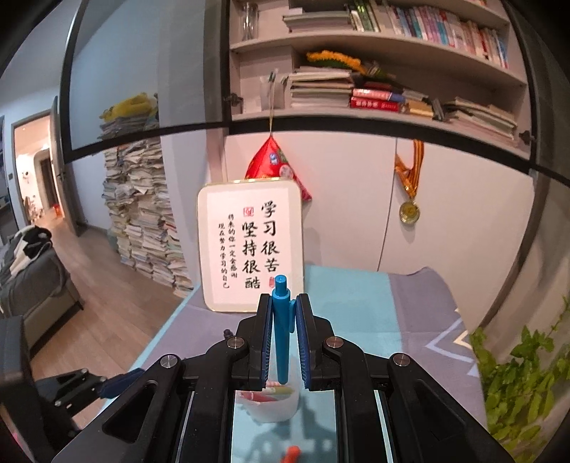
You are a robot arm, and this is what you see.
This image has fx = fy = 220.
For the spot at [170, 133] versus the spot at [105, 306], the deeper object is the spot at [105, 306].
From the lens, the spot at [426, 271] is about 47.8 centimeters away.
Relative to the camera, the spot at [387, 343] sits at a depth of 31.2 centimeters.
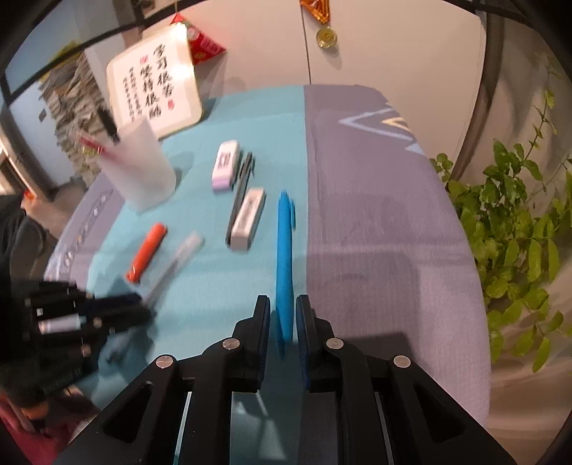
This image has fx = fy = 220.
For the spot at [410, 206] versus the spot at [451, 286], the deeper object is the spot at [410, 206].
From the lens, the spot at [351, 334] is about 12.8 centimeters away.
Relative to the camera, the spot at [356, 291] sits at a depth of 14.4 centimeters.
